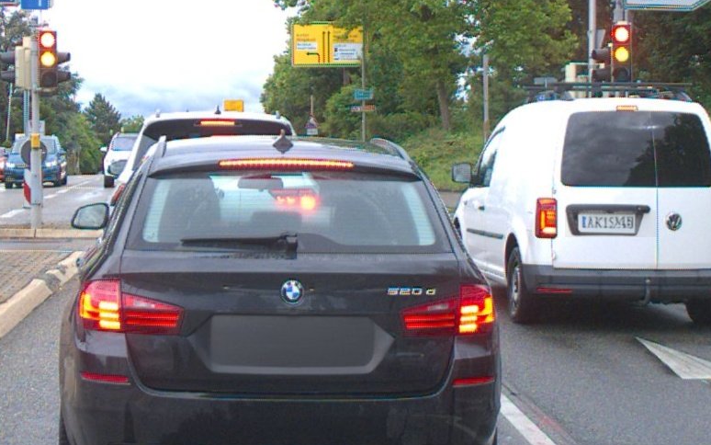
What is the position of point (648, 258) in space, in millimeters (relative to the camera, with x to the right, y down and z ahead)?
(2294, 264, 11845)

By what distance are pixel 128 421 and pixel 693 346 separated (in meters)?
6.67

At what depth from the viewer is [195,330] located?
5436mm

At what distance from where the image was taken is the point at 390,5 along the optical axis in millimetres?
56051

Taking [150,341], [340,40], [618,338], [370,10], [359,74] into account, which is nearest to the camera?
[150,341]

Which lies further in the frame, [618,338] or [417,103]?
[417,103]

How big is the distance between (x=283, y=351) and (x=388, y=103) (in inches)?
2350

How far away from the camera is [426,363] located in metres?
5.51

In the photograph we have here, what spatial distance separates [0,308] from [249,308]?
6.77 m

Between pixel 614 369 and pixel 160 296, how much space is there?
16.8 feet

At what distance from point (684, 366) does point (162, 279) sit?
5.56 metres

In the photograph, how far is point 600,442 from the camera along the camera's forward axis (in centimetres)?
773

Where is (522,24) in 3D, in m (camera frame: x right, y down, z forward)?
(6.16, -7.02, 55.21)

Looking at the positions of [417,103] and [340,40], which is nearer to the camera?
[417,103]

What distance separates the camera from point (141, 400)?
17.7 feet

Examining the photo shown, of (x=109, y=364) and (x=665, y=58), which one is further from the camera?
(x=665, y=58)

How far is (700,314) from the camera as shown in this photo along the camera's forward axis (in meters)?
12.1

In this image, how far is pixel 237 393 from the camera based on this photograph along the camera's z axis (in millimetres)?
5433

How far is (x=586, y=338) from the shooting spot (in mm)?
11490

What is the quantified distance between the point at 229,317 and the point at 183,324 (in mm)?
199

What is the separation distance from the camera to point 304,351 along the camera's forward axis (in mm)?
5484

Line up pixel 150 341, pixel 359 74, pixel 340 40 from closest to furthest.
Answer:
pixel 150 341
pixel 359 74
pixel 340 40

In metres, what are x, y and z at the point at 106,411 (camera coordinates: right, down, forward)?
(-0.91, 0.65, 5.40)
